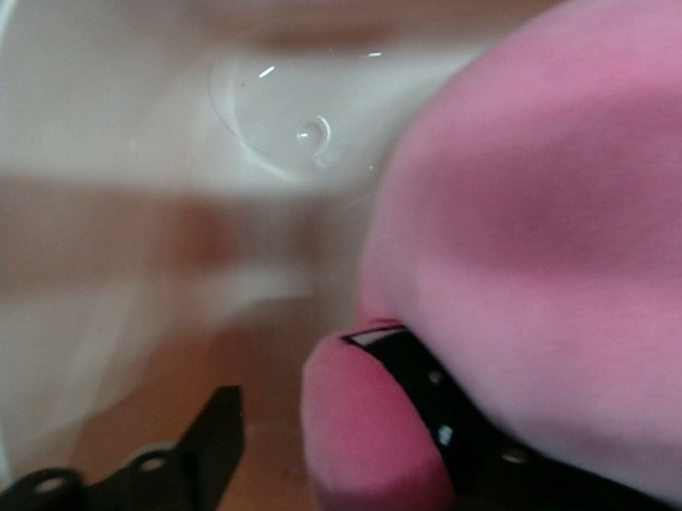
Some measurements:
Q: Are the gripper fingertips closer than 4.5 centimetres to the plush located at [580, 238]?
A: No
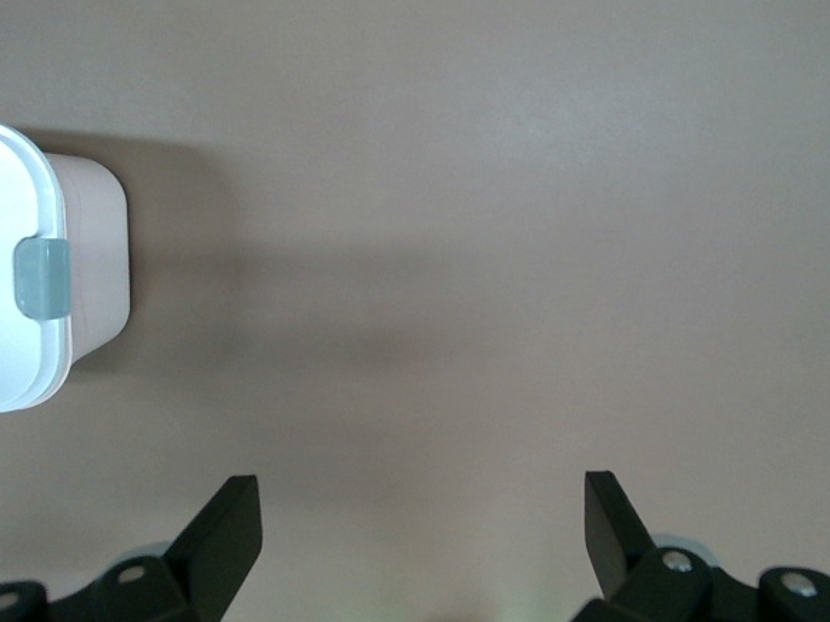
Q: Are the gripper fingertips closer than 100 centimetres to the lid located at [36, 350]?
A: Yes
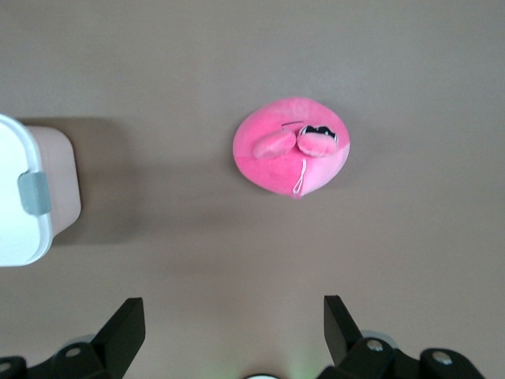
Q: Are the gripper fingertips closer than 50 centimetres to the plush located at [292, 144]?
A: Yes
